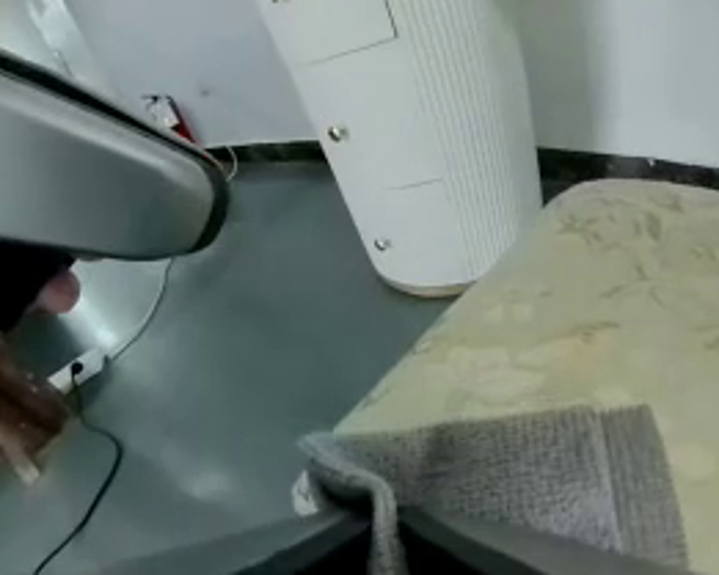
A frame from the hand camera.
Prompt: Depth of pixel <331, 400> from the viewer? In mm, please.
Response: The camera sees pixel <331, 400> at a depth of 731 millimetres.

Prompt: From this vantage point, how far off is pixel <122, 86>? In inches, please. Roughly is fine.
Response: The camera is separated from pixel <122, 86> by 94 inches.

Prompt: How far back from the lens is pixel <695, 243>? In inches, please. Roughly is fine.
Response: The camera is separated from pixel <695, 243> by 6 inches.

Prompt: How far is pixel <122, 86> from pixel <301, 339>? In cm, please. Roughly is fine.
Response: The 3D distance between pixel <122, 86> and pixel <301, 339> comes to 249 centimetres.

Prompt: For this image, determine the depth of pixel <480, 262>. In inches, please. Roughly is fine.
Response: Seen from the camera, pixel <480, 262> lies at a depth of 30 inches.

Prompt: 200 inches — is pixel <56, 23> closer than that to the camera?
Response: yes

